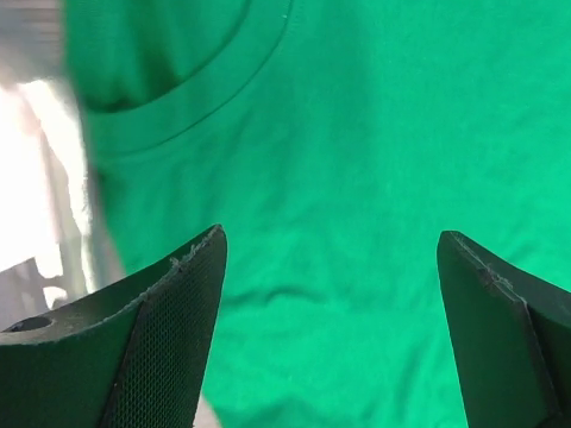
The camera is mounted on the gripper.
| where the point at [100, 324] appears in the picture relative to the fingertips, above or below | below |
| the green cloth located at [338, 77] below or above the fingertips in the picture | above |
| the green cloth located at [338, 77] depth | 21.7 centimetres |
